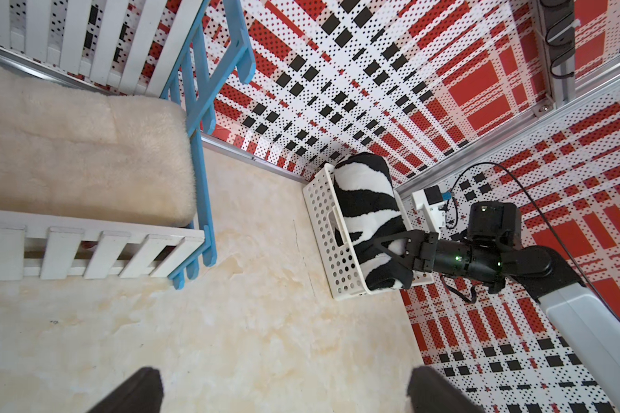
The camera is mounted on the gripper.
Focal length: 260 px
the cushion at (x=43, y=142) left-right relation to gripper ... left
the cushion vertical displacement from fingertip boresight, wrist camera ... 5.0 cm up
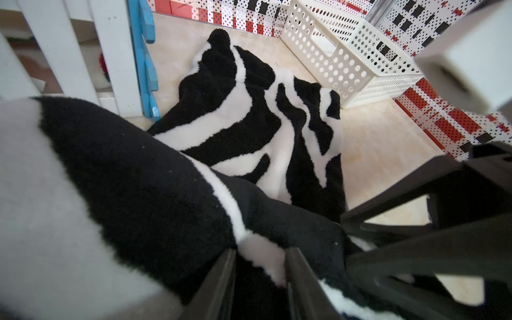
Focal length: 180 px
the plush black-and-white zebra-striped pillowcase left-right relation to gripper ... left
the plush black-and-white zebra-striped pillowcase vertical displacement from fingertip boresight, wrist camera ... 2.9 cm up
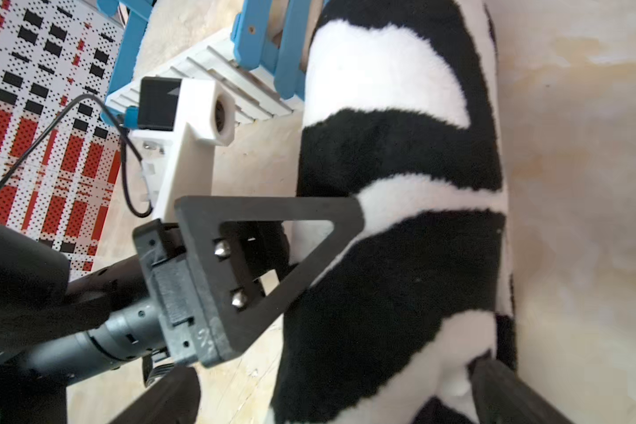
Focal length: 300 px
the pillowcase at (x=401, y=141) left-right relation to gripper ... right
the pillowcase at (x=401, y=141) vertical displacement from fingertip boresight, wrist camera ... 5.6 cm up
